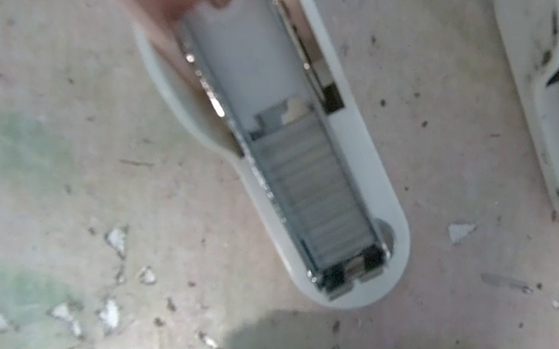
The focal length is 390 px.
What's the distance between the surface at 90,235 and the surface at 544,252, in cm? It comes to 10.5 centimeters.
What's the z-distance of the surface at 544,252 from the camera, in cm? The camera is 8.4 centimeters from the surface at 544,252.
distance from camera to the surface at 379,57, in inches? It's about 3.4 inches away.
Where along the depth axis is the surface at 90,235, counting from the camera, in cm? About 10.2 centimeters.
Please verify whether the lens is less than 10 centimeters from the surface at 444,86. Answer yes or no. Yes
